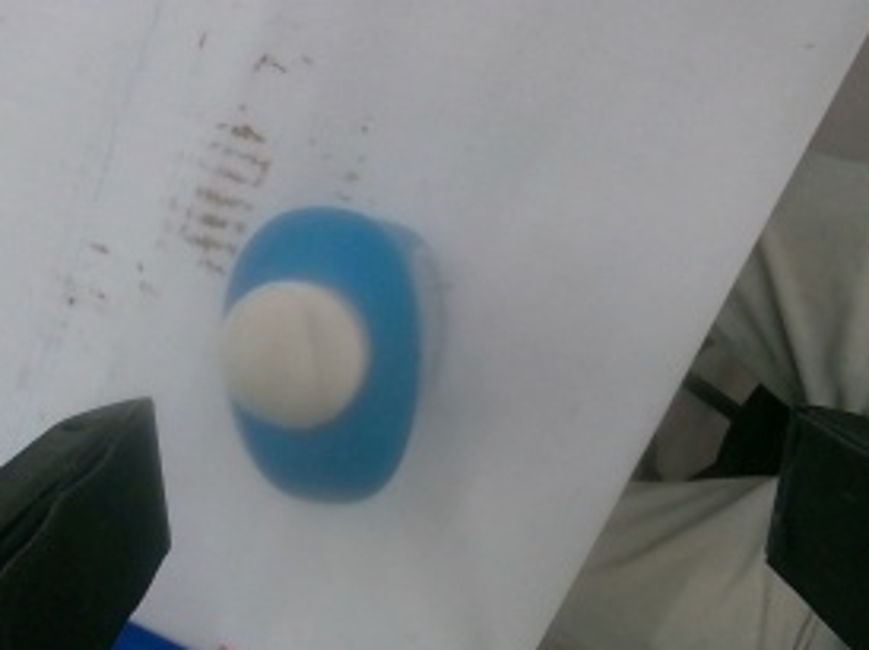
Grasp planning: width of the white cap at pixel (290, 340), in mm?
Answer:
~32 mm
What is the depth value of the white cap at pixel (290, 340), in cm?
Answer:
~14.3 cm
